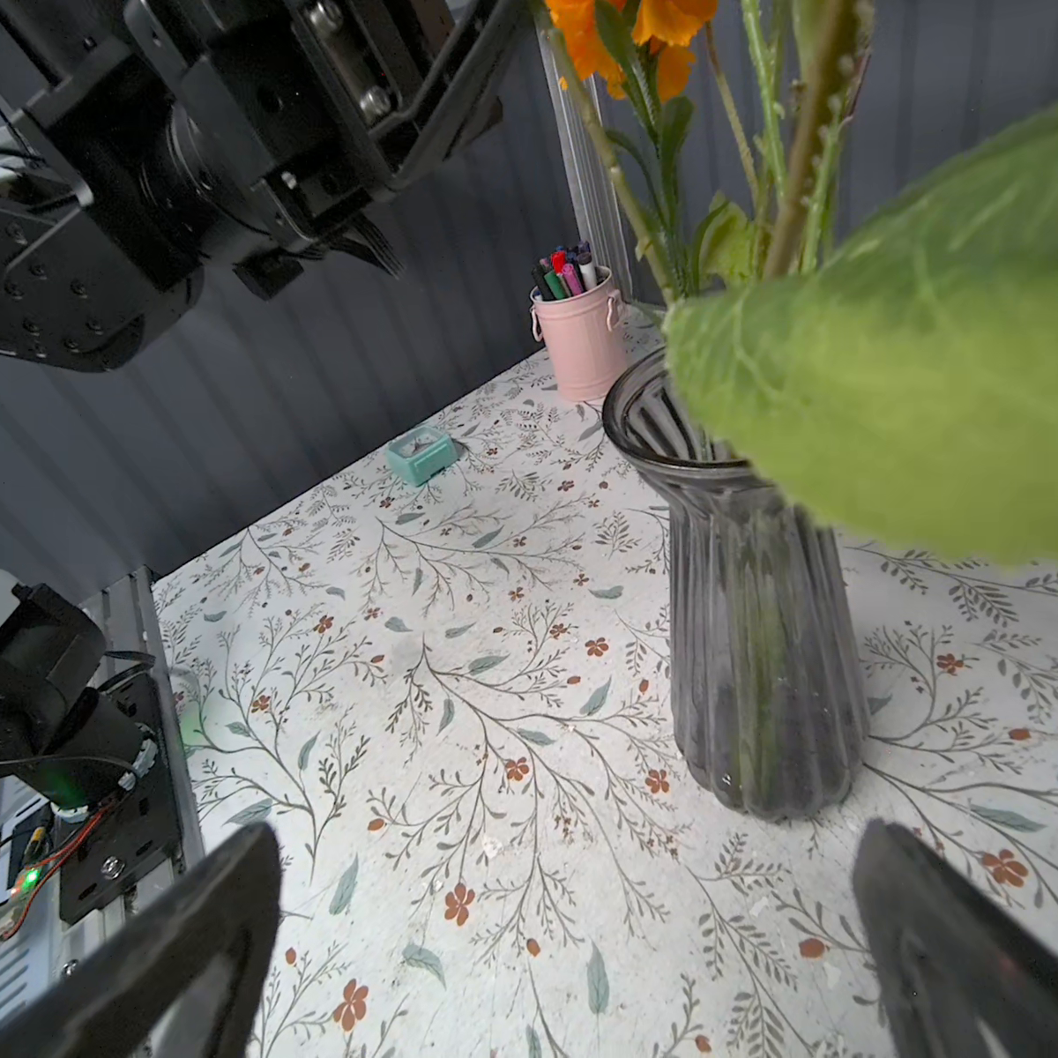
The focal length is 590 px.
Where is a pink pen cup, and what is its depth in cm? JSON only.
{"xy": [577, 324], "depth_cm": 65.9}
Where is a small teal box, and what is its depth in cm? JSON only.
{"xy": [424, 450], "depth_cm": 65.7}
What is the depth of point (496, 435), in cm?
70.1
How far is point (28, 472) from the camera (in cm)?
60.8
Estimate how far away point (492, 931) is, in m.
0.305
